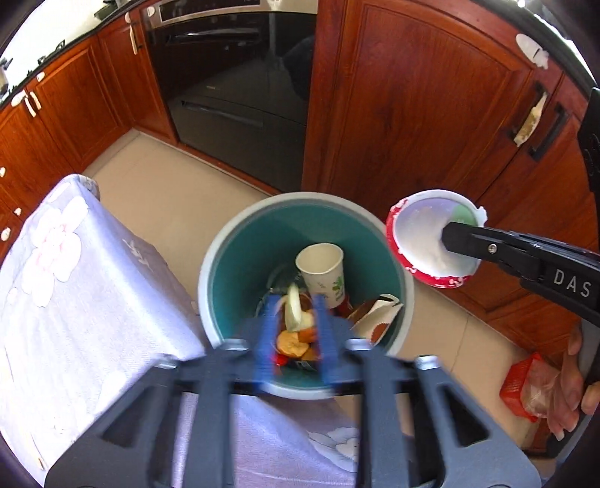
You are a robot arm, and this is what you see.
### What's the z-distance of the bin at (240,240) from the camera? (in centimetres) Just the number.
27.7

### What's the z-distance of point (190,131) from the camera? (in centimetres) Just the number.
72.1

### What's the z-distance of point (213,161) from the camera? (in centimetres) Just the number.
78.3

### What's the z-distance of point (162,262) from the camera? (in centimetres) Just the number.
43.4

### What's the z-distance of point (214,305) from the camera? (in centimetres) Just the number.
23.0

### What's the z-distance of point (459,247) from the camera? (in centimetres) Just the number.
11.1

